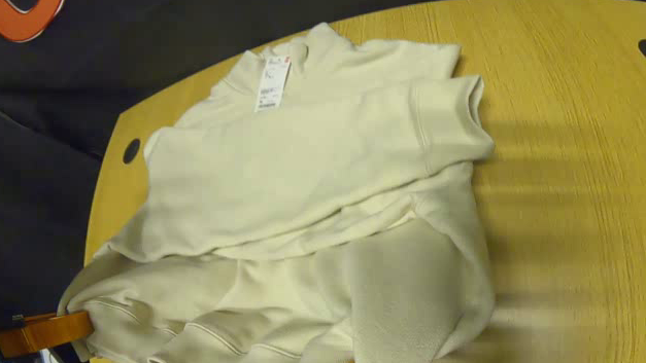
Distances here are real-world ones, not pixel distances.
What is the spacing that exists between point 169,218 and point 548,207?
0.429 metres

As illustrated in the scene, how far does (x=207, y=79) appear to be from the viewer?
1.878 feet

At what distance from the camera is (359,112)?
0.351 meters

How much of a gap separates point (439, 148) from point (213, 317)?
0.289 metres

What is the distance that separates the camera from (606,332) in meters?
0.169

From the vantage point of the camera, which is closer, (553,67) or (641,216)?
(641,216)

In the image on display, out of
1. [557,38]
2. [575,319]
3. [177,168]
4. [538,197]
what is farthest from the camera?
[177,168]

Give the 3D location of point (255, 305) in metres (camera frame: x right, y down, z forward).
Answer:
(-0.072, 0.136, 0.301)

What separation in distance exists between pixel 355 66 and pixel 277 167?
177 mm

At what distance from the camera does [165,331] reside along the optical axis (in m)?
0.310

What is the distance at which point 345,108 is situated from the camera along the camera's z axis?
0.362 metres

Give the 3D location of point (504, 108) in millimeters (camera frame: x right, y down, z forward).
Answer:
(186, -94, 304)

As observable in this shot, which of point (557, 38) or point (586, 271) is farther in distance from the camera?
point (557, 38)

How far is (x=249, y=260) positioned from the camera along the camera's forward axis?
32.5cm

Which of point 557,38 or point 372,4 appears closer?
point 557,38

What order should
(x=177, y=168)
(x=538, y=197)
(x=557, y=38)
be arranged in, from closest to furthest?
(x=538, y=197) → (x=557, y=38) → (x=177, y=168)

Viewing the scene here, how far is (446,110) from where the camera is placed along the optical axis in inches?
11.59

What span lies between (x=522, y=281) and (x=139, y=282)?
0.408m

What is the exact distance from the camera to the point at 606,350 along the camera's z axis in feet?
0.530

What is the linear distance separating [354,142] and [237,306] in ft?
0.735

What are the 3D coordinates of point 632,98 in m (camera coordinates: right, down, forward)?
(0.332, -0.125, 0.235)

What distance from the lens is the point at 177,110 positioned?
578 millimetres

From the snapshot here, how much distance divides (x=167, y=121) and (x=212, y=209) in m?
0.322
